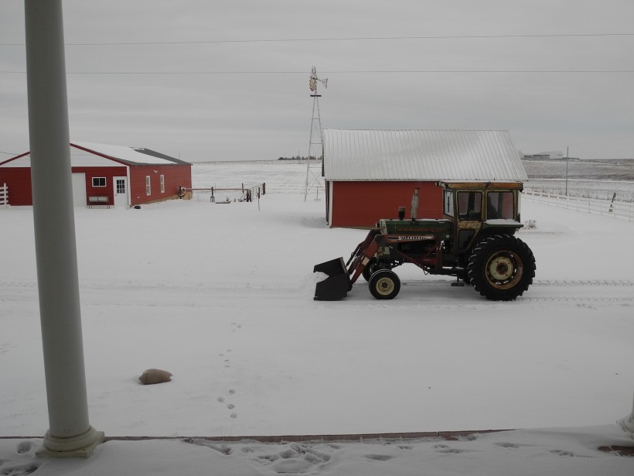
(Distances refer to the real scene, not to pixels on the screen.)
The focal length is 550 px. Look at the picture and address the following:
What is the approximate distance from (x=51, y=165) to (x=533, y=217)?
2454 cm

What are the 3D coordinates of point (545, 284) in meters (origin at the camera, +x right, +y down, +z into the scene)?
(4.91, 1.00, 11.56)

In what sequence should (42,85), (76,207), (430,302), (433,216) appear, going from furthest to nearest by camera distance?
(76,207)
(433,216)
(430,302)
(42,85)

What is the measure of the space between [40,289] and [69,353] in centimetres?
47

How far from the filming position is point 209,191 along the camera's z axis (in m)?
44.3

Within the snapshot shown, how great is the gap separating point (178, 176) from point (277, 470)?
117 feet

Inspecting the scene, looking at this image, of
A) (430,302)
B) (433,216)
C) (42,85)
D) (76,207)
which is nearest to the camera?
(42,85)

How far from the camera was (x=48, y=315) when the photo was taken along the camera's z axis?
3.78m

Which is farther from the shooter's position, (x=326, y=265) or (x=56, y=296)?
(x=326, y=265)

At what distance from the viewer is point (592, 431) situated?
4.05 meters

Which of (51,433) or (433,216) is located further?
(433,216)

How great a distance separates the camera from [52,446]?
385cm

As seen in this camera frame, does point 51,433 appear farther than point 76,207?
No

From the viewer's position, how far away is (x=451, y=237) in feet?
36.4

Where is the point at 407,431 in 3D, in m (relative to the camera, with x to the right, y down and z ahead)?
(0.81, 1.72, 4.86)

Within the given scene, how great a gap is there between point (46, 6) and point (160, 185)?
31188mm

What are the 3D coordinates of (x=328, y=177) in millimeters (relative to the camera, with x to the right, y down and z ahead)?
(490, -2367, 21590)

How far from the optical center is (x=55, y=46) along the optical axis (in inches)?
140

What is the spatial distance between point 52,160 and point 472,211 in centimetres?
887

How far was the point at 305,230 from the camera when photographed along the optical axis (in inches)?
805

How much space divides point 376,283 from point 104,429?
609 centimetres

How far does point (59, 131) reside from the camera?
363 cm

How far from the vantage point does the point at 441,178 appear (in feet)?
72.0
